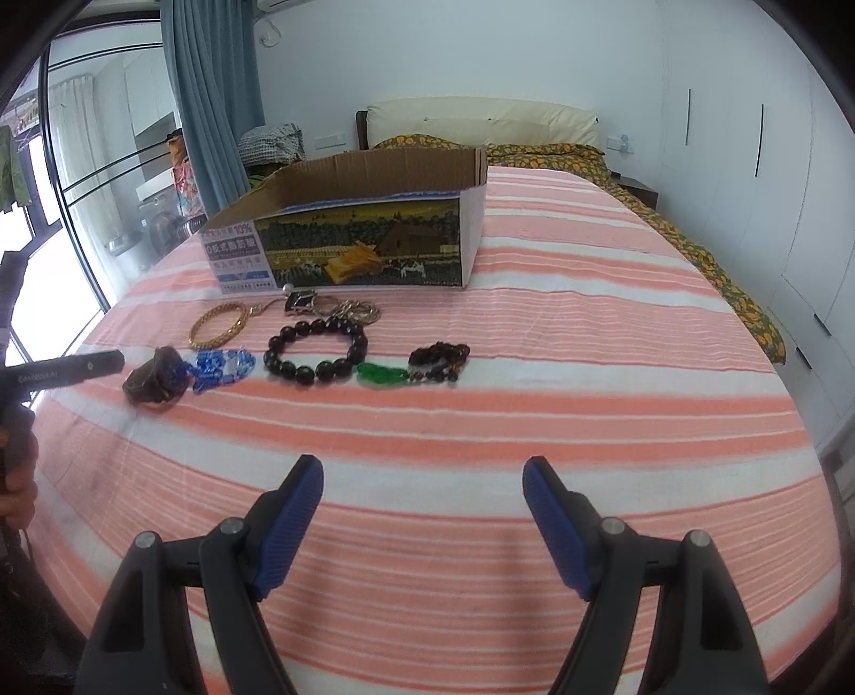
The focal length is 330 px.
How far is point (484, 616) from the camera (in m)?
0.105
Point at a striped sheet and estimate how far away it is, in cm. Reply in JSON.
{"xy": [609, 363], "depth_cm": 19.8}
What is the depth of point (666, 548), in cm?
5.8
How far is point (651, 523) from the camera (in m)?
0.120
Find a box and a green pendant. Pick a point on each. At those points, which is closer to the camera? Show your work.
Box: pixel (372, 215), depth ≈ 23.4 cm
Green pendant: pixel (378, 375), depth ≈ 20.3 cm
Compare the depths: 20.3 < 23.4
Closer: green pendant
